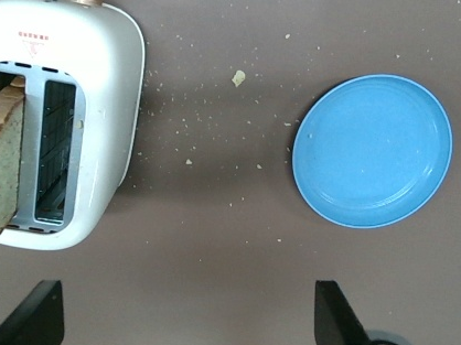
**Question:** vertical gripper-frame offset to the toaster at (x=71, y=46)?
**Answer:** up by 11.1 centimetres

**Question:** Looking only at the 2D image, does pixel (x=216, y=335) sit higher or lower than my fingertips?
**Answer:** lower

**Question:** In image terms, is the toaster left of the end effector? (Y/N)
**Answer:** Y

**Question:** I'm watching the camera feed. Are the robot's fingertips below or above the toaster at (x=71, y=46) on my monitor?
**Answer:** below

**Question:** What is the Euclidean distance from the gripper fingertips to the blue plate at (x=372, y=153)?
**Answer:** 43.1 centimetres

